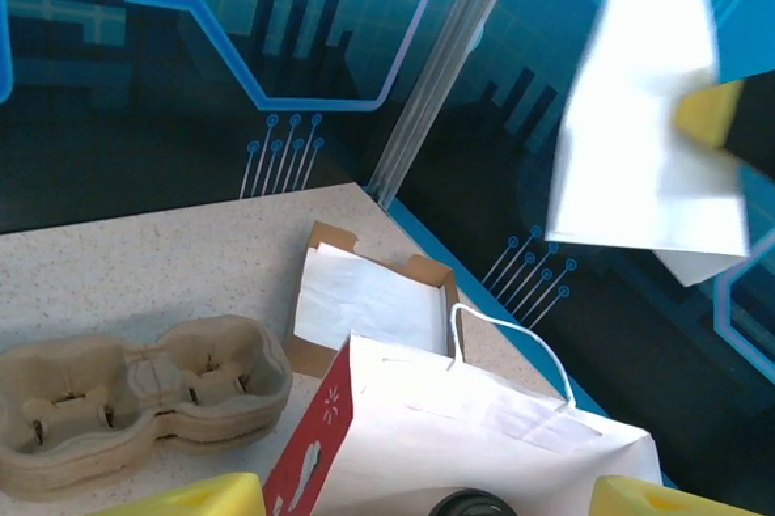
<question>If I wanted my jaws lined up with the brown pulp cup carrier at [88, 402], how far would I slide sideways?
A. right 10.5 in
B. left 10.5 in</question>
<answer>B.</answer>
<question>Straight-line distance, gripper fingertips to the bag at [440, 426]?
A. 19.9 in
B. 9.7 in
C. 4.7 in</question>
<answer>B.</answer>
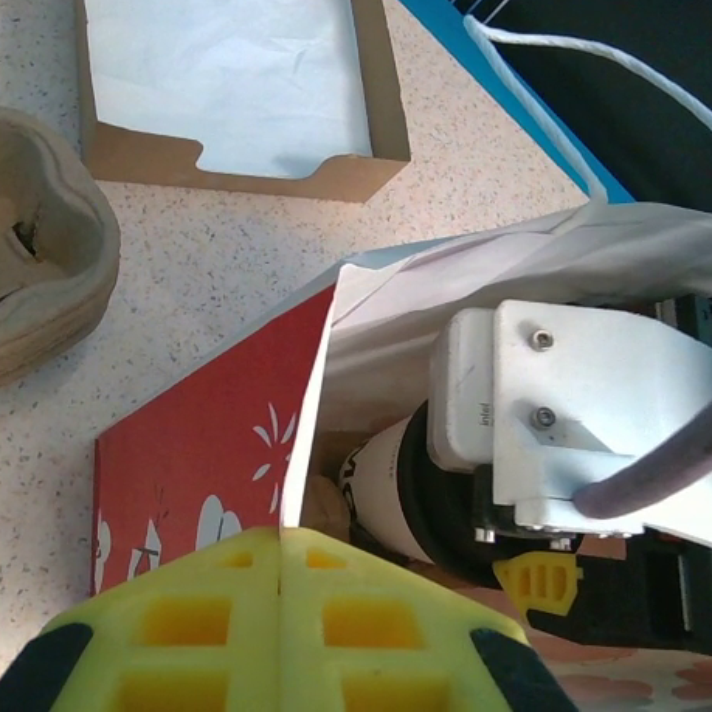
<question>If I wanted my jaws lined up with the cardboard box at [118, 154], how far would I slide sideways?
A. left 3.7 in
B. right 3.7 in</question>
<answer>A.</answer>
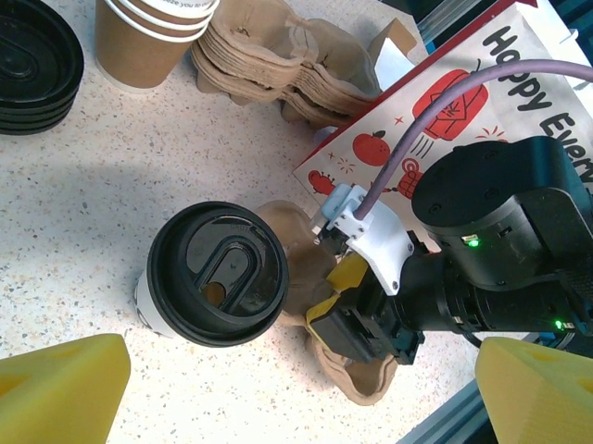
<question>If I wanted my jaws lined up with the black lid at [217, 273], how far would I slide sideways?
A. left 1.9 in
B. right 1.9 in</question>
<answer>A.</answer>
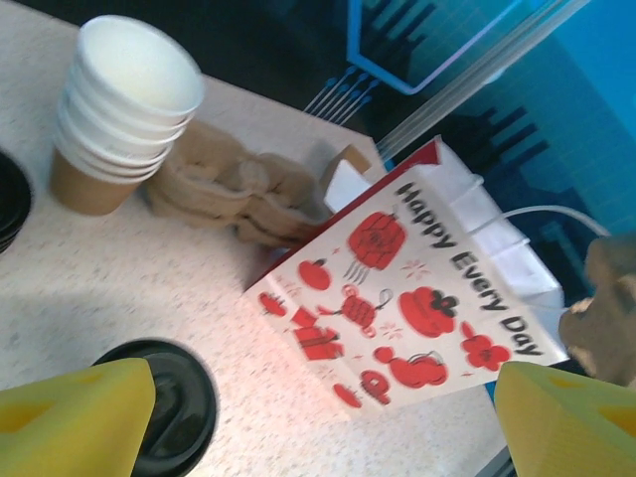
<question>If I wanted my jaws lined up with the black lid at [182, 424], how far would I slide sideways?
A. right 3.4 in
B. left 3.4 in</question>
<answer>B.</answer>
